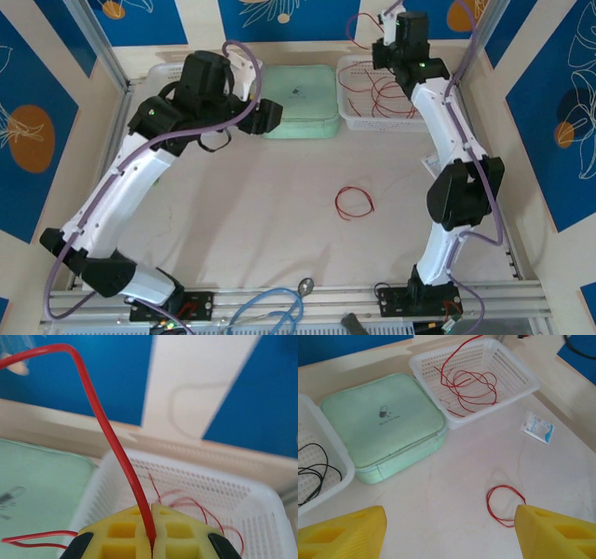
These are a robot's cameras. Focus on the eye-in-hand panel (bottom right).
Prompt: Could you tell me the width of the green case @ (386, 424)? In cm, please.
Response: 23.3

